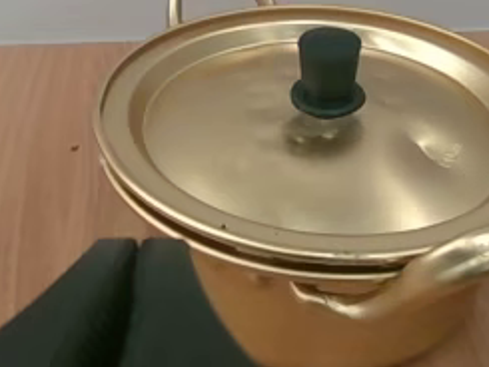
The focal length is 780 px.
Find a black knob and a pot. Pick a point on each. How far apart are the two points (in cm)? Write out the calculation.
Black knob: pixel (326, 90), depth ~ 27.7 cm
Pot: pixel (354, 164), depth ~ 25.8 cm
Offset in the image plane ~ 2.5 cm
Depth offset = 27.7 - 25.8 = 1.9 cm
Distance = sqrt(offset in the image plane**2 + depth offset**2) = sqrt(2.5**2 + 1.9**2) = 3.1 cm
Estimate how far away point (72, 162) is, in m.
0.39
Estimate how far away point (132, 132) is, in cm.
28.3
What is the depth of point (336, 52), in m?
0.27
